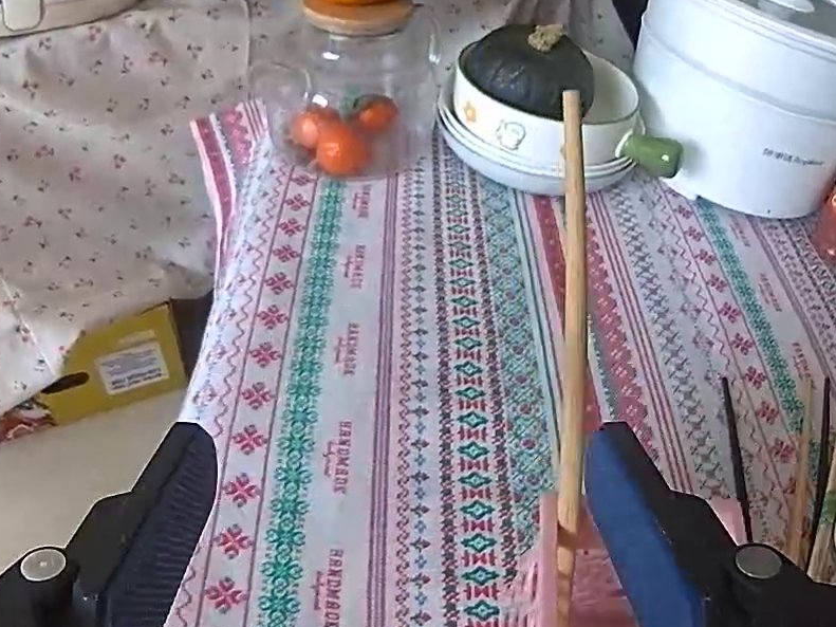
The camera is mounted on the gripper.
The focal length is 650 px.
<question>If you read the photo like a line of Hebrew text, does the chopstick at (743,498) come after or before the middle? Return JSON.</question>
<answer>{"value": "before"}</answer>
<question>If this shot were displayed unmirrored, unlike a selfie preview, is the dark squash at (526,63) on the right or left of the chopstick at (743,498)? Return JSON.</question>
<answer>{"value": "left"}</answer>
